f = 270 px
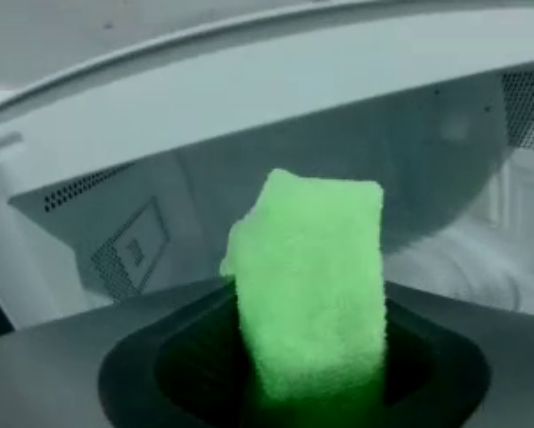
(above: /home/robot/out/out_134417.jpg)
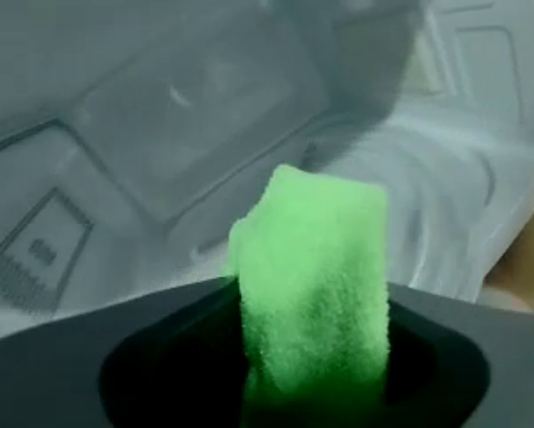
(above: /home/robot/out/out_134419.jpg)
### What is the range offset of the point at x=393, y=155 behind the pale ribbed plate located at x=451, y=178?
44 mm

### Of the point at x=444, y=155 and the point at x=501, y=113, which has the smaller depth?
the point at x=501, y=113

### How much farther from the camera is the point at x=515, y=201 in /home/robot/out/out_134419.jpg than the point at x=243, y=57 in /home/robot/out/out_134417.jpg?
50 mm

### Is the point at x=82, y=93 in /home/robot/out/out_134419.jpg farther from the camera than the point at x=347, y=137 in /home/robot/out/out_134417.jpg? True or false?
false

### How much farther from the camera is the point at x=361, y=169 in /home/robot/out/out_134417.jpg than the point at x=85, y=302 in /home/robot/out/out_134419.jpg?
173 mm

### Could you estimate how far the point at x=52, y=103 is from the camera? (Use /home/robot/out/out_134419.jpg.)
204 mm

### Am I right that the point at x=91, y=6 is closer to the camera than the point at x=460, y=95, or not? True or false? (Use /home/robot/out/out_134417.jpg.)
false

